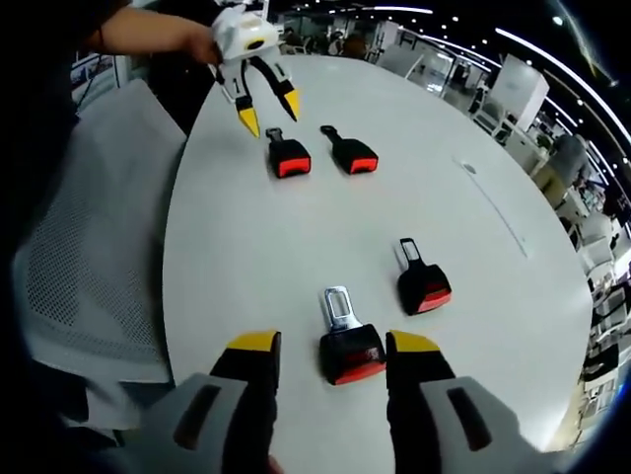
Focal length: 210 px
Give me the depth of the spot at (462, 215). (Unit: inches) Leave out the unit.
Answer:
11.4
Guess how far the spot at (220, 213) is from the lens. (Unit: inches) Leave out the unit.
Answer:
9.2
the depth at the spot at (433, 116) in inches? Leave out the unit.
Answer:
22.6
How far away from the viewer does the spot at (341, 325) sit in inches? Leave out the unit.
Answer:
6.9
